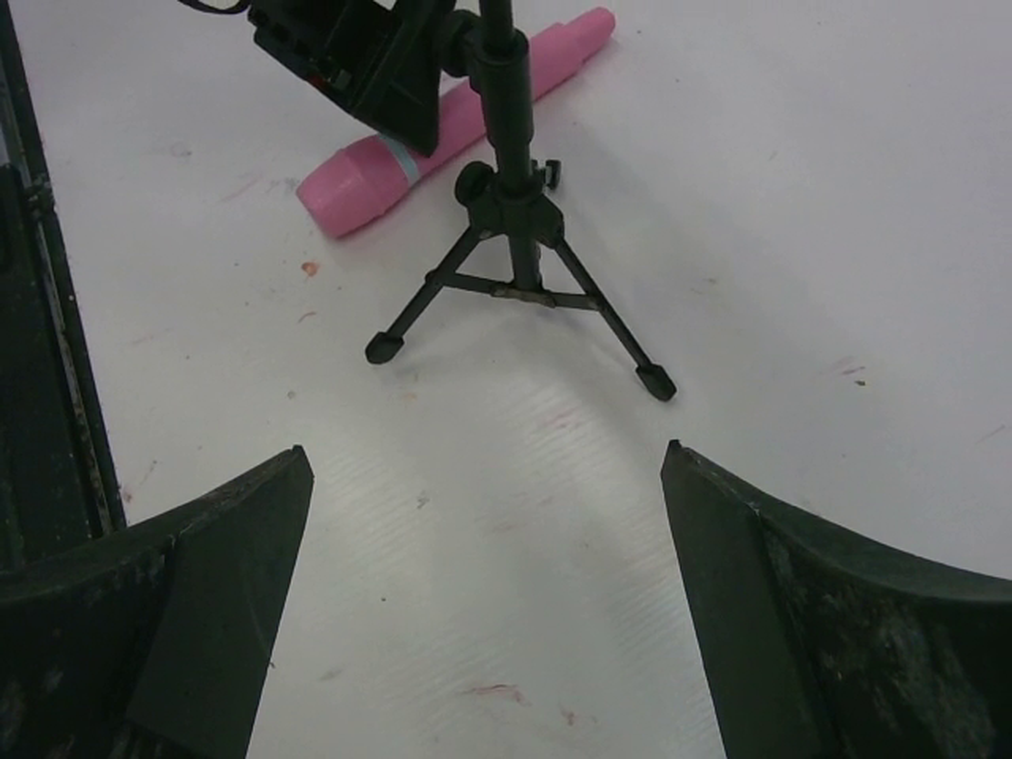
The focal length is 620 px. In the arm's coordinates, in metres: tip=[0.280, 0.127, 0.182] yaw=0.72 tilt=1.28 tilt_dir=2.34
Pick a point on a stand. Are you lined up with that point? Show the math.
Stand: at (483, 48)
Where the gripper would land if lowered straight down: (557, 558)
Offset right in the picture ≈ -0.001 m
Offset up in the picture ≈ 0.137 m
Picture right, in the arm's axes = (cos(yaw), sin(yaw)) = (cos(0.72), sin(0.72)) = (0.752, 0.659)
Picture up, in the arm's axes = (-sin(yaw), cos(yaw)) = (-0.659, 0.752)
Move = offset right · picture right + offset up · picture up = -0.001 · (0.752, 0.659) + 0.137 · (-0.659, 0.752) = (-0.091, 0.102) m
Goal = tip + move = (0.280, 0.127) + (-0.091, 0.102) = (0.189, 0.229) m
Distance to move = √((-0.091)² + 0.102²) = 0.137 m
Lined up (within 0.02 m)? 0.137 ≥ 0.02, so no
